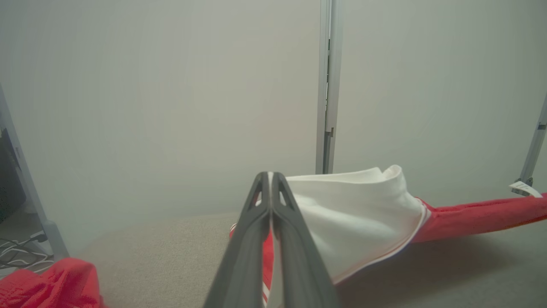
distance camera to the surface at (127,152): 25.4in
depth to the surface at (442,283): 10.4in
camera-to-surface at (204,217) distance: 18.1in
